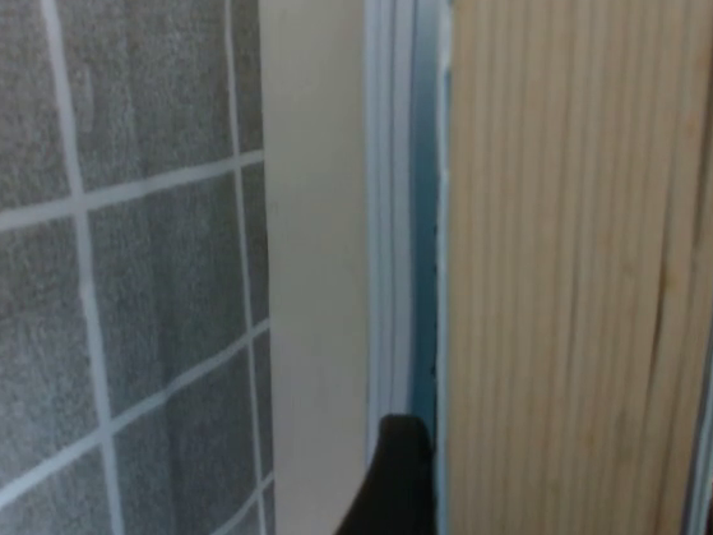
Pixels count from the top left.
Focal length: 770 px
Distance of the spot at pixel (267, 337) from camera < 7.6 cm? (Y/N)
N
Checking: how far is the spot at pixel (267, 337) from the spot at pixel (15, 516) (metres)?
About 0.076 m
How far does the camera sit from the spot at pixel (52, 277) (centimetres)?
About 12.0 cm
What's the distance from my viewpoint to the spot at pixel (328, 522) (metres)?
About 0.190 m
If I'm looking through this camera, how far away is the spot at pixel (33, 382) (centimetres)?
About 11.7 cm
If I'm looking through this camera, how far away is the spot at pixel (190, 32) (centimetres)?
About 15.0 cm
